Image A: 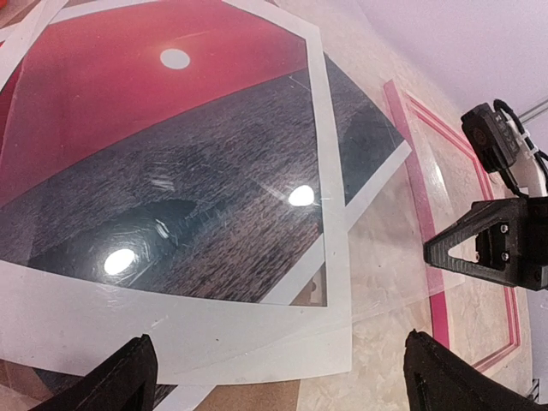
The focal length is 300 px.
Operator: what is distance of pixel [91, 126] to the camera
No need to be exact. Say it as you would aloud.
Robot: sixteen centimetres
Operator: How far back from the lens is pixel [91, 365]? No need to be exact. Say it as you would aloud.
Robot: twelve centimetres
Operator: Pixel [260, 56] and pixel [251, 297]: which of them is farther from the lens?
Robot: pixel [260, 56]
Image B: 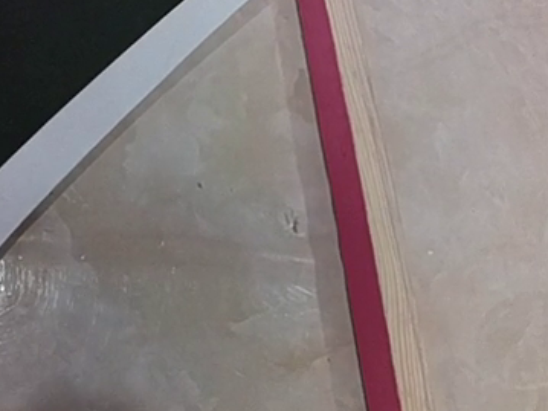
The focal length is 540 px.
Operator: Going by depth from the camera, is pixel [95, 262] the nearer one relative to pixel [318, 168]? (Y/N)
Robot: Y
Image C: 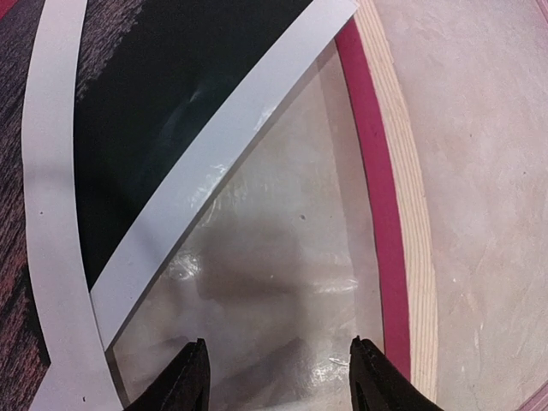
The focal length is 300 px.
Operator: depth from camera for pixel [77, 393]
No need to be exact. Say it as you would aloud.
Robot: eight centimetres
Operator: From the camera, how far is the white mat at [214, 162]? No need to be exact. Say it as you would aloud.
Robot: ten centimetres
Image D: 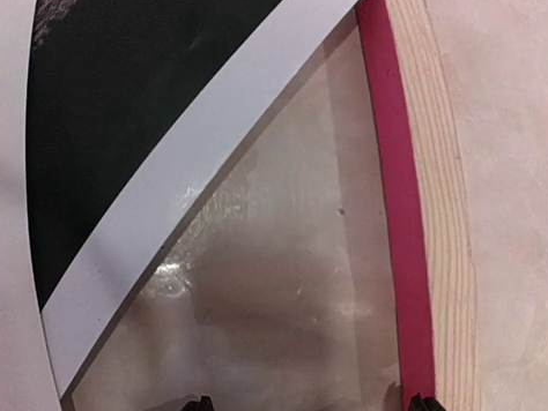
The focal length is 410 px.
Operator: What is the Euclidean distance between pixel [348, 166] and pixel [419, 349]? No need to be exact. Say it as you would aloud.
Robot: five centimetres
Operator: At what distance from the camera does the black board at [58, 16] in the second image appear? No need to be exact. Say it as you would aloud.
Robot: sixteen centimetres
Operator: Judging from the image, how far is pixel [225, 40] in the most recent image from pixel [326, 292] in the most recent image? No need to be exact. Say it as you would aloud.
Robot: seven centimetres
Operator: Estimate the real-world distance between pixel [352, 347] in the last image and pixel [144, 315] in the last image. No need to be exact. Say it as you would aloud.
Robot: six centimetres
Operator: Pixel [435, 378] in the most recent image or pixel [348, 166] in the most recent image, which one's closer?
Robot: pixel [435, 378] in the most recent image
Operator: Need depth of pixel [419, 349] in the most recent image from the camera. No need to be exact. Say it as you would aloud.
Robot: ten centimetres
